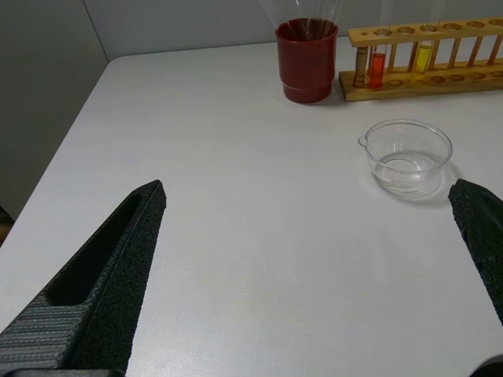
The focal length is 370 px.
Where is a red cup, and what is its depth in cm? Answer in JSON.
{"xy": [305, 55], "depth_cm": 46.1}
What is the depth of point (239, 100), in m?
0.53
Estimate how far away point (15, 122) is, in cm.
78.2
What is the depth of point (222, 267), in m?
0.34
